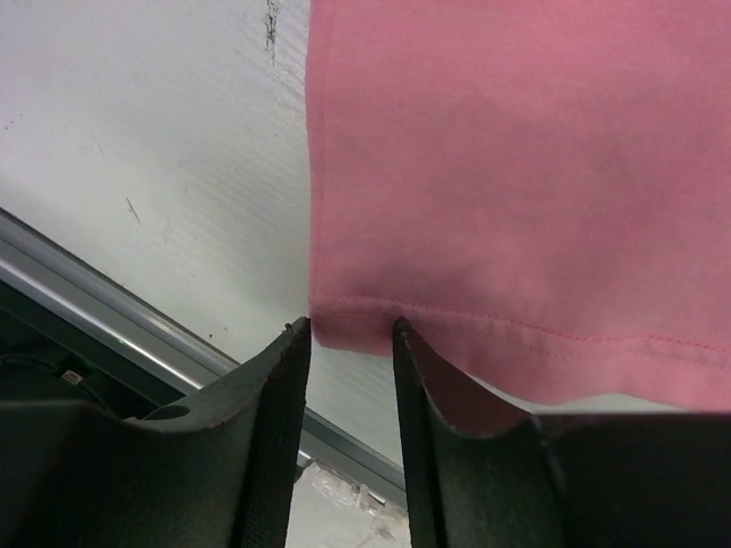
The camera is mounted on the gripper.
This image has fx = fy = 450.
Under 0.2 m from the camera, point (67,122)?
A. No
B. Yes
B
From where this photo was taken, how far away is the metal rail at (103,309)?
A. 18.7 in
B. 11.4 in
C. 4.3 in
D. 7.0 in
D
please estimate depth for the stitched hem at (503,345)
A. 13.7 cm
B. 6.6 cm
A
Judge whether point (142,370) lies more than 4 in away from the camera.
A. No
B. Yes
B
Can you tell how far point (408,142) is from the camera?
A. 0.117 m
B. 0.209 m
A
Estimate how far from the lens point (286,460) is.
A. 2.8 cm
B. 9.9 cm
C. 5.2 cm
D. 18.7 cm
B
